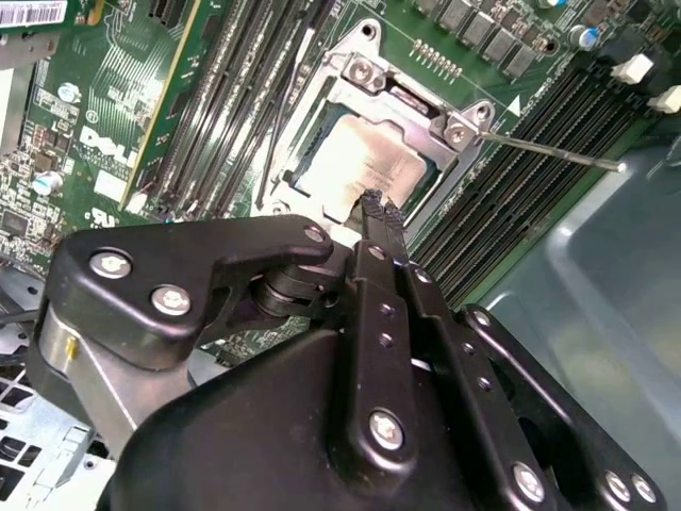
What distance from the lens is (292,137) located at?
0.580 ft

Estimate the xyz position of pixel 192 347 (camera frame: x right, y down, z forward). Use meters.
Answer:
(-0.025, 0.016, 0.073)

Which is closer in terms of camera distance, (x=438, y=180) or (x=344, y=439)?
(x=344, y=439)

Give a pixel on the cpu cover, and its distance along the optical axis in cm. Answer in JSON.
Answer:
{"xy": [410, 101], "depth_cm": 16.6}

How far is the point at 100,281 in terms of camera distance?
0.07 m

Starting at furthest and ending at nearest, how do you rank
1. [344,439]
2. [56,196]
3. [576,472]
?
[56,196], [576,472], [344,439]

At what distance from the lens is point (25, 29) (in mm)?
121

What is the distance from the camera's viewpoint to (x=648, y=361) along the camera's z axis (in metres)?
0.13

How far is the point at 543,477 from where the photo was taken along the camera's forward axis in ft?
0.22

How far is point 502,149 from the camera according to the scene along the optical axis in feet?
0.58

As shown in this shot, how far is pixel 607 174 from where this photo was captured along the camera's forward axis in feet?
0.60

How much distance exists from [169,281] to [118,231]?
0.59 inches

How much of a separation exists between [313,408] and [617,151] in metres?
0.18

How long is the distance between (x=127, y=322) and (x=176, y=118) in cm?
12.2

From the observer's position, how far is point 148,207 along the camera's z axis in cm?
18.1

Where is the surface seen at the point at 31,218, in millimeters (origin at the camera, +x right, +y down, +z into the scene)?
(-150, -17, 204)

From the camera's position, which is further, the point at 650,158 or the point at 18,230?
the point at 18,230

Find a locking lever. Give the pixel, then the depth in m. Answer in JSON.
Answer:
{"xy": [554, 152], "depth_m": 0.129}

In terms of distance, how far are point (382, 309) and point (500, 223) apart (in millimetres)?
123
